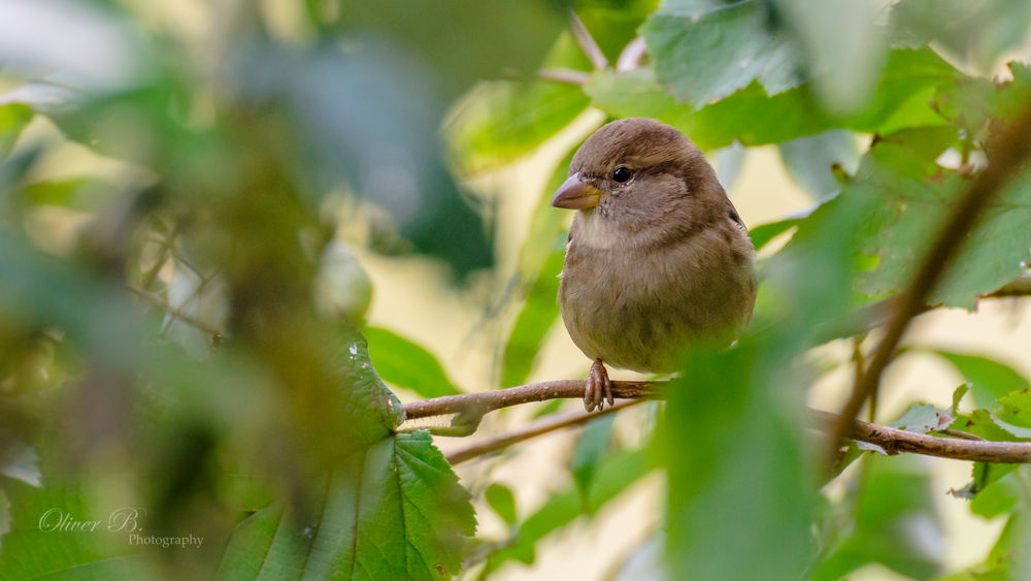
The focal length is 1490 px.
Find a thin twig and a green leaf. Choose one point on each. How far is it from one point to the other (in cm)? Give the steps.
Thin twig: at (524, 396), depth ≈ 46.1 cm
Green leaf: at (782, 107), depth ≈ 49.4 cm
Difference in the image plane ≈ 12.7 cm
Depth difference = 49.4 − 46.1 = 3.3 cm
Total distance = √(difference in the image plane² + depth difference²) = √(12.7² + 3.3²) = 13.1 cm
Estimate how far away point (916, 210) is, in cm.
43.1
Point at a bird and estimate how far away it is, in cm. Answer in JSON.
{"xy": [650, 254], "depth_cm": 60.7}
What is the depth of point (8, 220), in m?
0.284
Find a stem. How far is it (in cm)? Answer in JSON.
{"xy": [533, 432], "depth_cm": 55.2}
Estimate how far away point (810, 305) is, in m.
0.303
